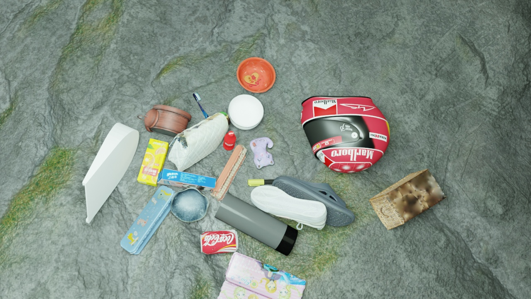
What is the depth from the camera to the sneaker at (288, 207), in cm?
113.3
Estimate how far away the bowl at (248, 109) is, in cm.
122.3
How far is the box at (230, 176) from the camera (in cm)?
118.0
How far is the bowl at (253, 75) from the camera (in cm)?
127.6
